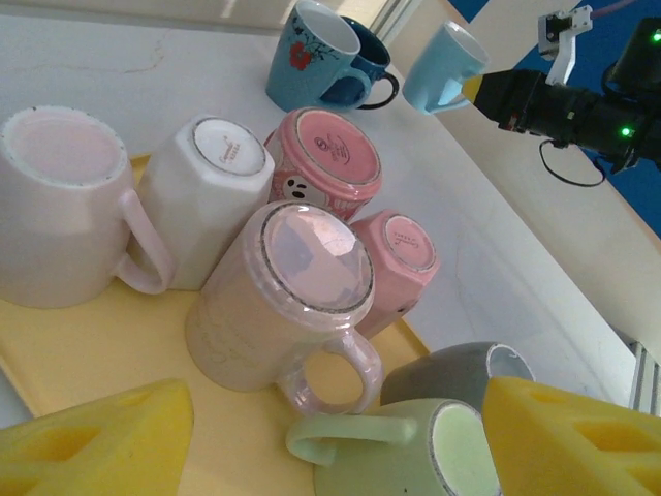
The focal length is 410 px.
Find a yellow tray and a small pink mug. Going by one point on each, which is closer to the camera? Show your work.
Yellow tray: at (67, 357), depth ≈ 23.7 cm
Small pink mug: at (400, 248), depth ≈ 28.1 cm
Depths: 23.7 < 28.1
Answer: yellow tray
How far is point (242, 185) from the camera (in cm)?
23.4
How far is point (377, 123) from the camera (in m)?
0.596
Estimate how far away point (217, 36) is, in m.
0.497
